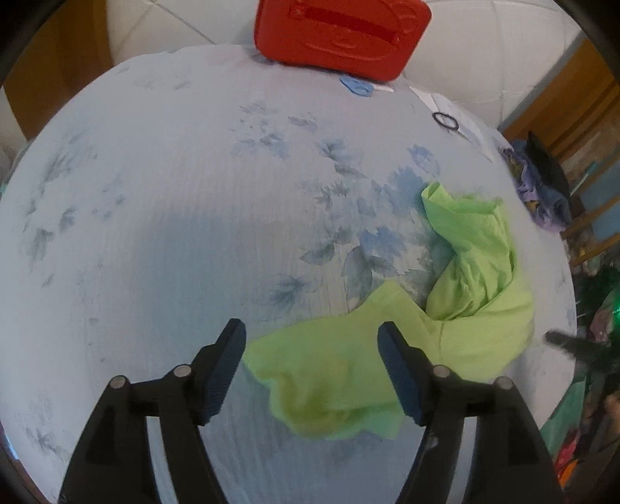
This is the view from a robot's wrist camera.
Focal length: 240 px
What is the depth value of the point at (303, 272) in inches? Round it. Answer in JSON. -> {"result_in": 8}
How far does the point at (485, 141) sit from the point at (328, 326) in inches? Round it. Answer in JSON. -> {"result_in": 26}
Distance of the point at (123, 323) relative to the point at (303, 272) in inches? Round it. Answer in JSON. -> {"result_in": 7}
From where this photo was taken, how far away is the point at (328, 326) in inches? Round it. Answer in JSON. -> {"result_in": 7}
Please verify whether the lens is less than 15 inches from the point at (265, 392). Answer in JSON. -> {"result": true}
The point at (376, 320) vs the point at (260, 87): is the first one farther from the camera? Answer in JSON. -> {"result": false}
